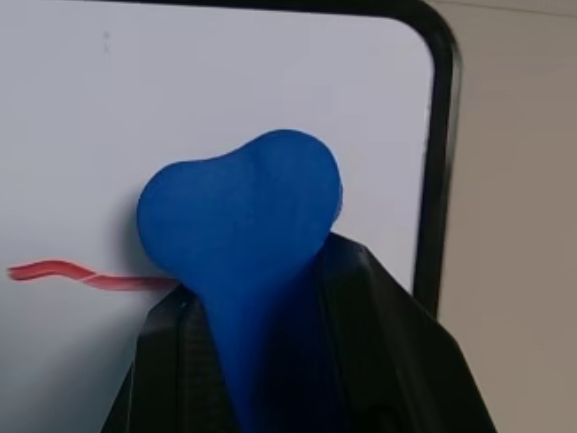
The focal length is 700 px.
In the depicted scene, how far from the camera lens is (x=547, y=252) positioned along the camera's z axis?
6.56 inches

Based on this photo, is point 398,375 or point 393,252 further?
point 393,252

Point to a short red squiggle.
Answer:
(70, 272)

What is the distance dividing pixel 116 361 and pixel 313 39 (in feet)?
0.275

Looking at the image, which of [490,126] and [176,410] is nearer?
[176,410]

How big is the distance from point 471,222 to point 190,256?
7.1cm

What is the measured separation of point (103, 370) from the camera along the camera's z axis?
0.153 metres

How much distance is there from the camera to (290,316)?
0.127 m

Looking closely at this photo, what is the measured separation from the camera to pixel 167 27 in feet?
0.496

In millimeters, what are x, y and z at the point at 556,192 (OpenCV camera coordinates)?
(62, -6, 166)

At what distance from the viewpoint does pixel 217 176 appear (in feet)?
0.422

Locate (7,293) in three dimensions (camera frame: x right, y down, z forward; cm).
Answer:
(-6.2, 1.7, 14.9)

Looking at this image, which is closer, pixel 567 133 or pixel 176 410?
pixel 176 410

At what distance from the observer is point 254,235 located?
12.6cm

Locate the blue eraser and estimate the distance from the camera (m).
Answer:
[238, 217], 0.127 m

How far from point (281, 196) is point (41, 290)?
61mm

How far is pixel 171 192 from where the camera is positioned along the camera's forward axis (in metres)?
0.129

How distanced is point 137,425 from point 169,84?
8.2 cm

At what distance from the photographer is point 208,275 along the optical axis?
0.125m
